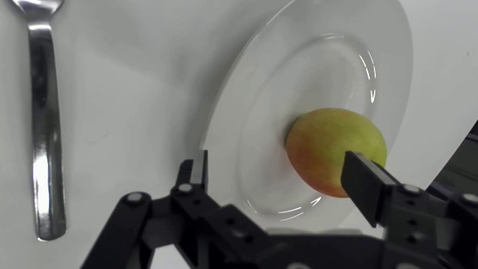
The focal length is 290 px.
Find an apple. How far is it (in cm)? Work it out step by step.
Position in the image: (328, 140)
Opposite edges: (300, 177), (367, 118)
Apparent size = sqrt((367 - 300)^2 + (177 - 118)^2) = 89 px
Real size: about 6.9 cm
Depth = focal length * real size / apparent size = 290 * 6.9 / 89 = 22.5 cm
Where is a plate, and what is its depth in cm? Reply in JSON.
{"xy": [242, 72], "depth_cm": 20.1}
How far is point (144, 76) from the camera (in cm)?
17.6
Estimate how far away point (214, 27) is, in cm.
18.9
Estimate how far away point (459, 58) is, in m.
0.414
